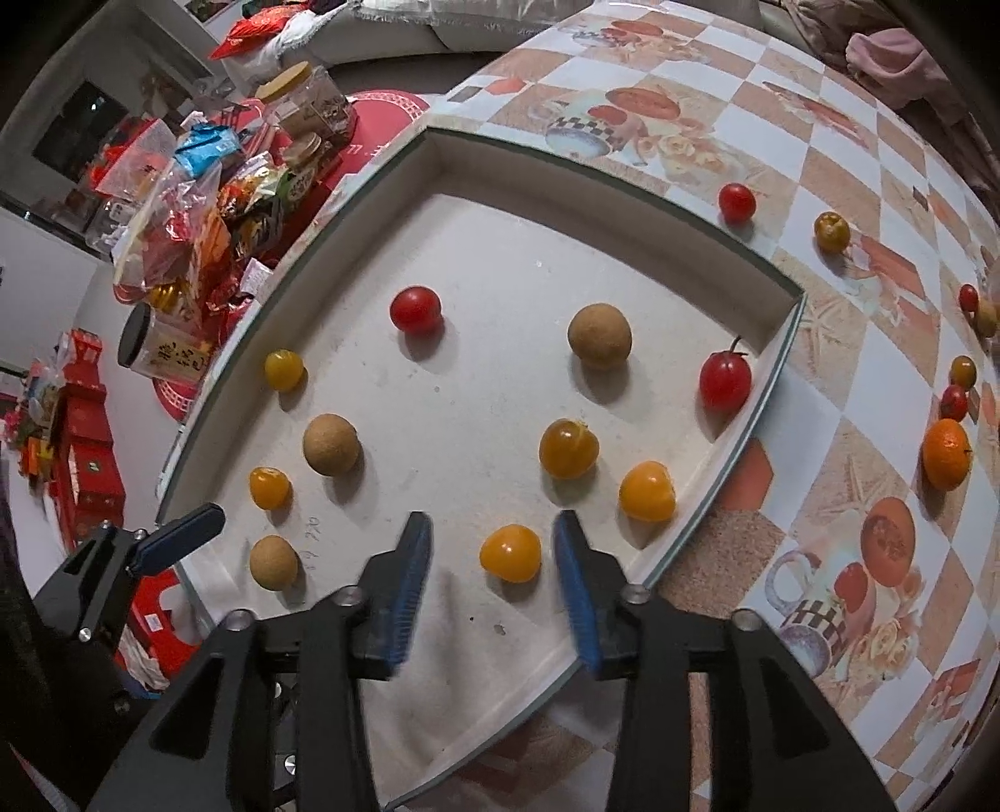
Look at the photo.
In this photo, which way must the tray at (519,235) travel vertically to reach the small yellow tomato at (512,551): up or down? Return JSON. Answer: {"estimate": "down"}
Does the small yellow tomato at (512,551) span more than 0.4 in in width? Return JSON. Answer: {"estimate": true}
